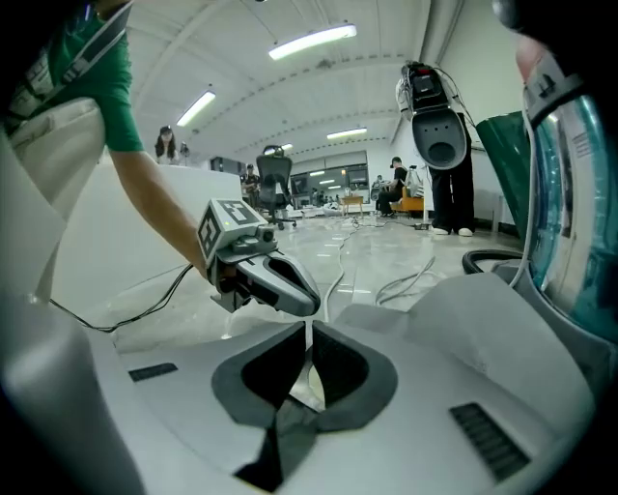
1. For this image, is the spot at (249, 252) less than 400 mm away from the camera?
Yep
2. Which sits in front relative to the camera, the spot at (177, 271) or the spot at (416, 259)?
spot at (416, 259)
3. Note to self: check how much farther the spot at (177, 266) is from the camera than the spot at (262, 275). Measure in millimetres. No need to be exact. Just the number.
473
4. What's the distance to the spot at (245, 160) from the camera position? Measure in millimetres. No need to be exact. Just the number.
4964
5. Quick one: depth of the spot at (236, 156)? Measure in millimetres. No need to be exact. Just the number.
4597
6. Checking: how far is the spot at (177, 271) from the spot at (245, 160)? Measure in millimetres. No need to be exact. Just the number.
6004
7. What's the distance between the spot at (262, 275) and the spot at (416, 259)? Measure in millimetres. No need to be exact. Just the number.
535
